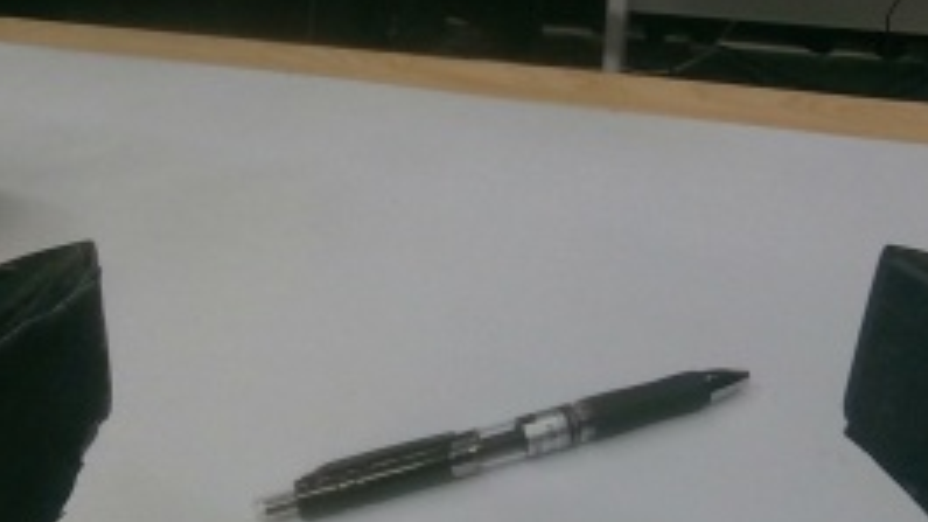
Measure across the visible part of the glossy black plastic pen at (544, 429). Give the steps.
True size: about 14.7 cm
Edges: (259, 507), (746, 375)
Size in pixels = sqrt((746 - 259)^2 + (507 - 375)^2) = 505 px
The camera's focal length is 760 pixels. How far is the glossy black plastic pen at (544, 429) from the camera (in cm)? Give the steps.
Distance = focal length * true size / size in pixels = 760 * 14.7 / 505 = 22.1 cm
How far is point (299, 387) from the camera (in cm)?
24.8
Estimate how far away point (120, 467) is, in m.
0.225
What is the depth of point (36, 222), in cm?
34.8
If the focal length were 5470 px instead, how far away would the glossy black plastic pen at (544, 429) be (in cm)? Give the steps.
Distance = focal length * true size / size in pixels = 5470 * 14.7 / 505 = 159.2 cm
